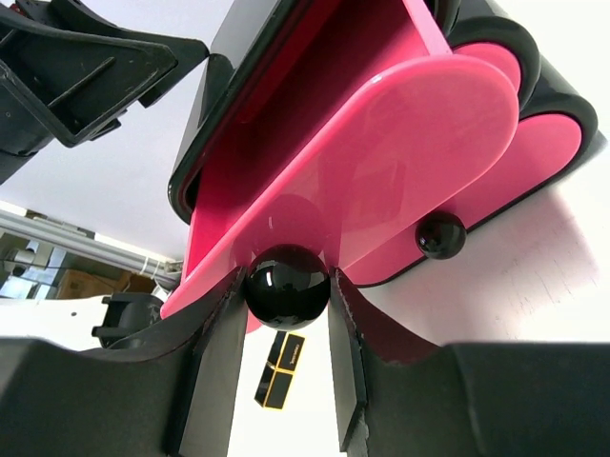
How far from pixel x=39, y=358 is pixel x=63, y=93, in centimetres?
24.5 centimetres.
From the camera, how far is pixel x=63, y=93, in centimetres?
22.4 centimetres.
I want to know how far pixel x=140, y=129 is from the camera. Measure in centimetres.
61.7 centimetres.
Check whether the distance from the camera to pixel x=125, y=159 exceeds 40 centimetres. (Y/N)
Y.
